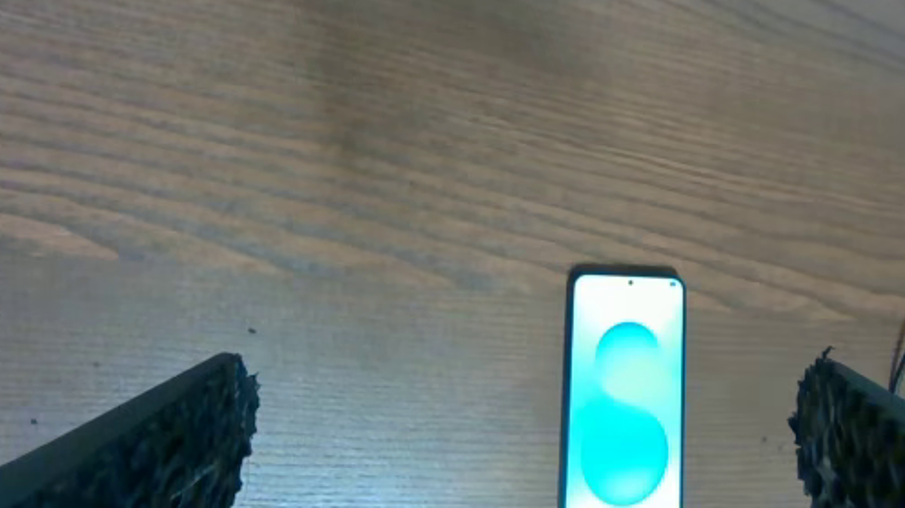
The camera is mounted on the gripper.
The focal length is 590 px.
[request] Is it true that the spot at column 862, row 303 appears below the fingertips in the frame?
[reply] no
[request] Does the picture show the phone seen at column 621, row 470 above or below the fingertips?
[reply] below
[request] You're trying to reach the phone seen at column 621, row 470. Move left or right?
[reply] right
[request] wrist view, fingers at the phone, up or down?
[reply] down
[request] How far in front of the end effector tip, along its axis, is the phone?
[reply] 0.158 m
